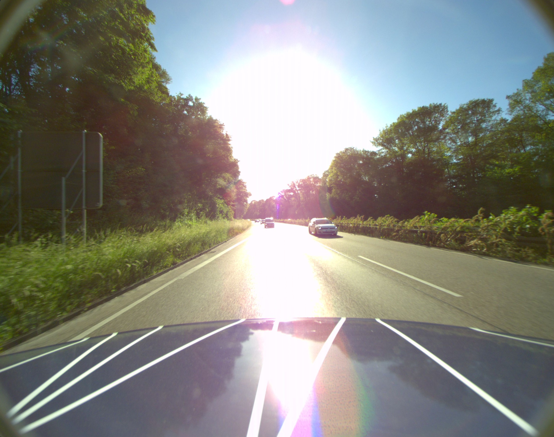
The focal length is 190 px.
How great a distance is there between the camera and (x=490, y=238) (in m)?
7.11

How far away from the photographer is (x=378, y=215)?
4857 centimetres

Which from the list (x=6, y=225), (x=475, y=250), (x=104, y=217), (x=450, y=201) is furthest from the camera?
(x=450, y=201)

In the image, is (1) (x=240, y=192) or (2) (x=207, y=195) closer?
(2) (x=207, y=195)

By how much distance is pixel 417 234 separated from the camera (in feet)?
35.2

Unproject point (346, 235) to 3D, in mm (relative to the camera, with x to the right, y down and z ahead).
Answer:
(6082, 1281, 17217)

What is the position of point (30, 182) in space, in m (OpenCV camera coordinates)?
(-6.83, -1.05, 5.36)

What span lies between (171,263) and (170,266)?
0.81 feet

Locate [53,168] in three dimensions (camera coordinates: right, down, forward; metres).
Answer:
(-6.22, -1.45, 5.38)

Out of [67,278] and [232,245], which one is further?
[232,245]

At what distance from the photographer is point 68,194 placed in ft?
17.7

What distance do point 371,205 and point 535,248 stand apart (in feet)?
161

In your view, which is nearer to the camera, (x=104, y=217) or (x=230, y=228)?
(x=104, y=217)

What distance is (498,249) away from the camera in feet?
21.6

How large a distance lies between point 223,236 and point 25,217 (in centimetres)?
957

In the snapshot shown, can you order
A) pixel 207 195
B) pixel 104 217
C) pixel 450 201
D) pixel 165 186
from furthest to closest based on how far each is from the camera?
1. pixel 450 201
2. pixel 207 195
3. pixel 165 186
4. pixel 104 217

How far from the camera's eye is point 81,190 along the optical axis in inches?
208

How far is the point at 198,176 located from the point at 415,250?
83.4 feet

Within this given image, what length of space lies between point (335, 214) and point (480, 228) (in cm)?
6132

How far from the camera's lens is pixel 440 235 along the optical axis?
28.9 feet

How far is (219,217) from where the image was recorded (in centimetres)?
2974

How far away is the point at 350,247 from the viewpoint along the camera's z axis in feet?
34.4

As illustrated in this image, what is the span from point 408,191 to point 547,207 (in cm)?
2069
